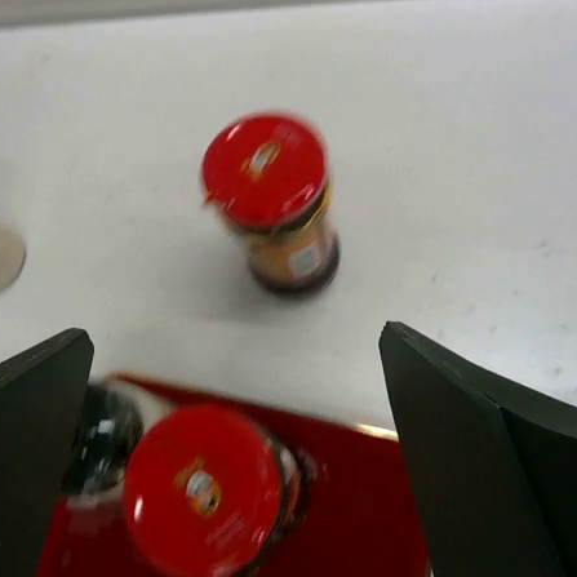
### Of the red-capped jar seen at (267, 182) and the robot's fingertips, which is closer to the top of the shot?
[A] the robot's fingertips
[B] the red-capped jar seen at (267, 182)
[B]

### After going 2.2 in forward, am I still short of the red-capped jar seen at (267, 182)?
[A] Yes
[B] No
[A]

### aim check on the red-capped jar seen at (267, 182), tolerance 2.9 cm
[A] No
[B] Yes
[A]

